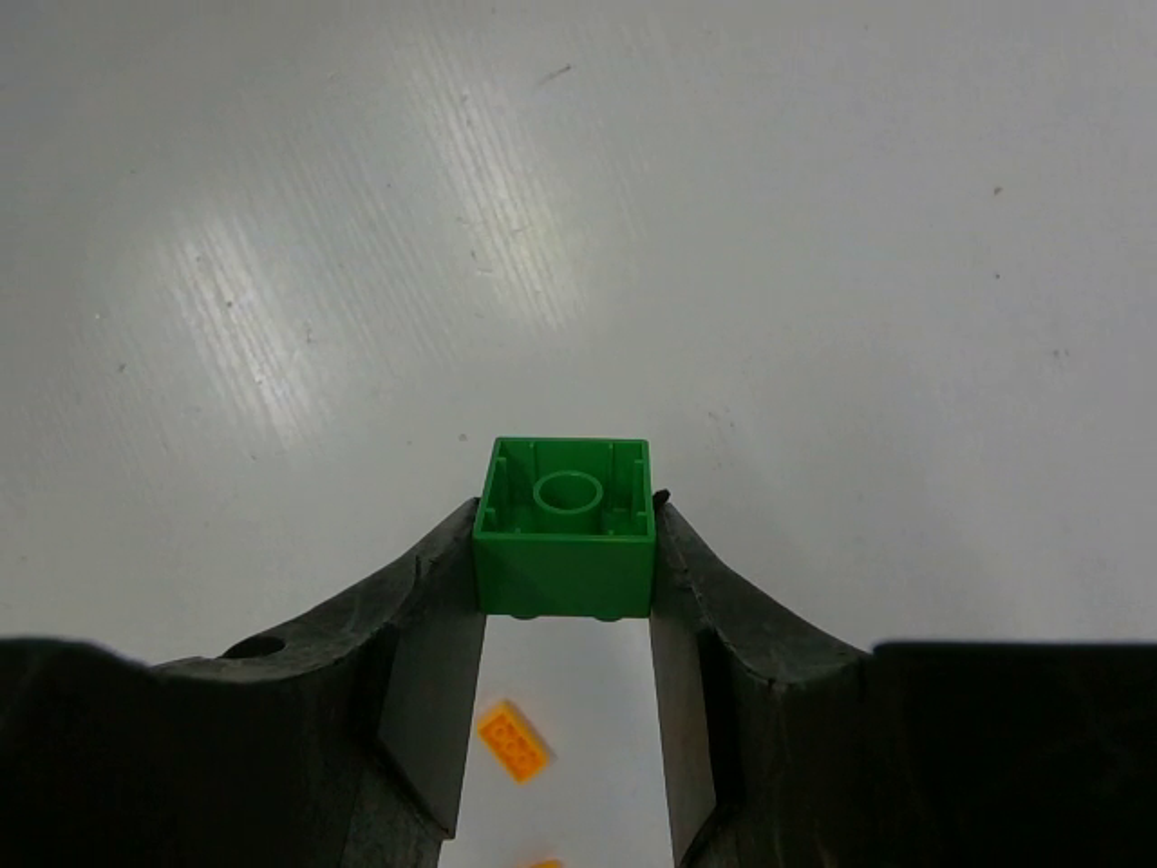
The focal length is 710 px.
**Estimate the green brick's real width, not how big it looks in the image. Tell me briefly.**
Around 1.3 in, I'd say.

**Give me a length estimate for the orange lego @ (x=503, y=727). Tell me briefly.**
close to 1.4 in

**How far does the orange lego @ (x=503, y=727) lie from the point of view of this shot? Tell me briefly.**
It's 12.1 in away.

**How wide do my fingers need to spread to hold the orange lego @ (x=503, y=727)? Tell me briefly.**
It's about 0.7 in across.

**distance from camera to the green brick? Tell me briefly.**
The camera is 5.1 in from the green brick.

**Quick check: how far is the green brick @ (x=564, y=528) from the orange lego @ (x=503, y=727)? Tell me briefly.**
8.3 in

